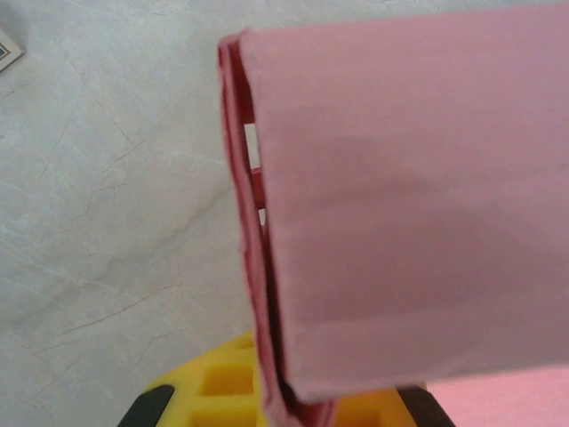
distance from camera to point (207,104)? It's roughly 146 millimeters from the lens.
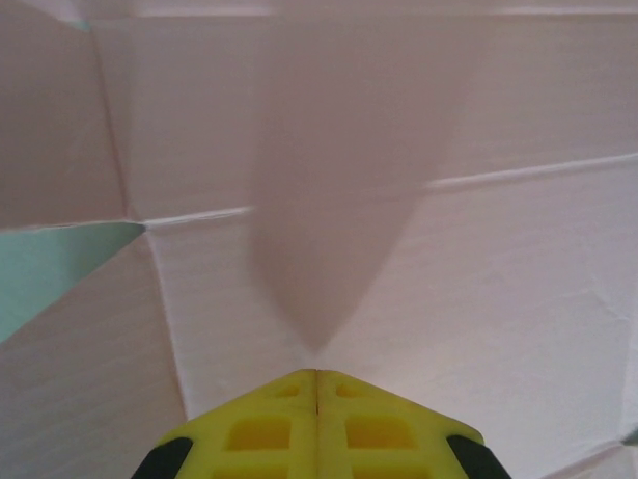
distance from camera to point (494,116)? It's roughly 110 millimeters from the lens.
